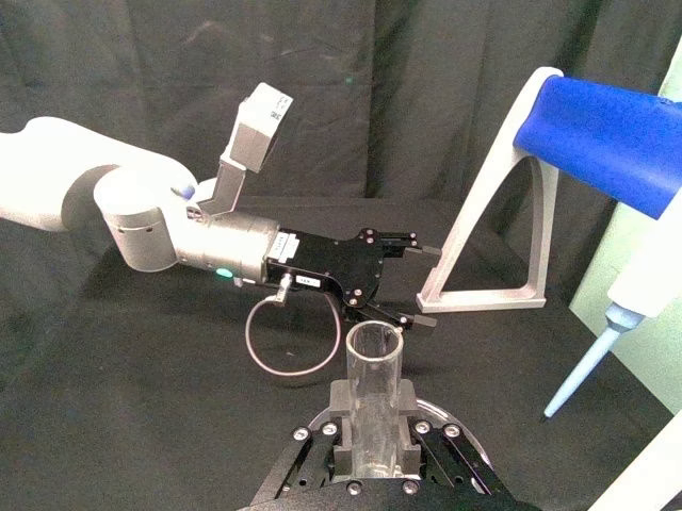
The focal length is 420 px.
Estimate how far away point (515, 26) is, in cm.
69.4
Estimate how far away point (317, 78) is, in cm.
71.1
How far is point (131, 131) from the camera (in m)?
0.741
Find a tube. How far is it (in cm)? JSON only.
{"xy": [373, 341], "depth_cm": 13.2}
